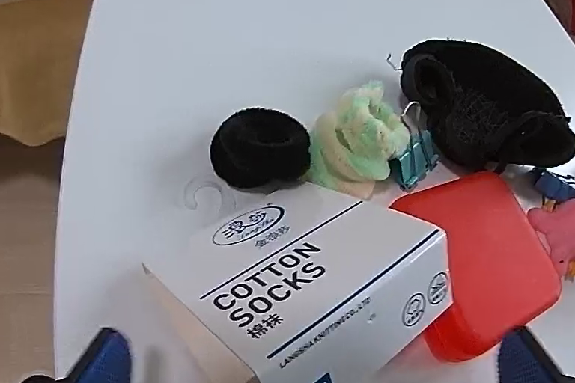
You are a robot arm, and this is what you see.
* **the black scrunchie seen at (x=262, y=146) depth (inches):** 6.1
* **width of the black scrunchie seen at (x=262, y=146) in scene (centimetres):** 3.6
